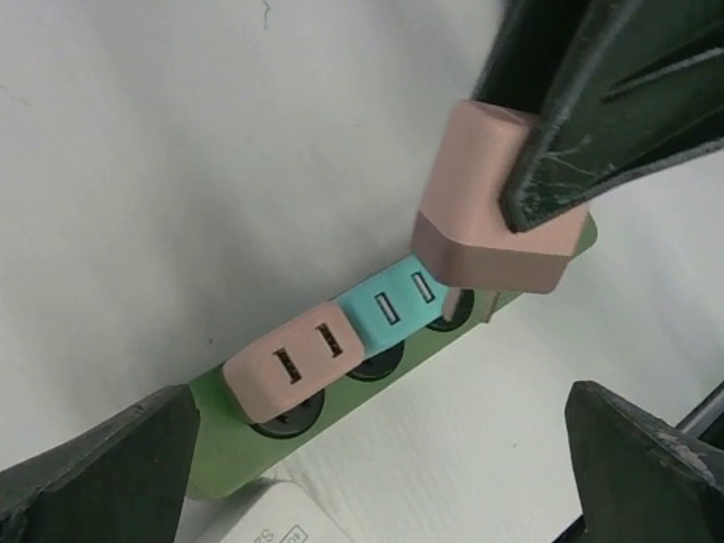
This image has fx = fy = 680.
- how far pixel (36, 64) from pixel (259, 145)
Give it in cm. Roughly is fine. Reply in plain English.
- That's roughly 10 cm.
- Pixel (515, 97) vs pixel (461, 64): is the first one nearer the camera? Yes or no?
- Yes
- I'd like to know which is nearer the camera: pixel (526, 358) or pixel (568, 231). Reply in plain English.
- pixel (568, 231)
